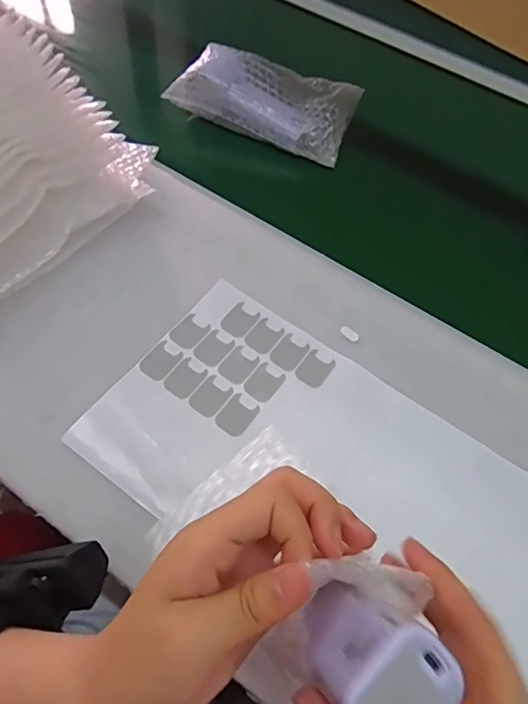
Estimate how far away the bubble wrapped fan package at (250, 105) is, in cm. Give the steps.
Edge pixels: (186, 68), (346, 130)
True size ≈ 19.9 cm
Size in pixels = √((346 - 186)² + (130 - 68)²) = 172 px
Focal length ≈ 490 px
Distance from the camera = focal length × true size / size in pixels = 490 × 19.9 / 172 = 56.7 cm
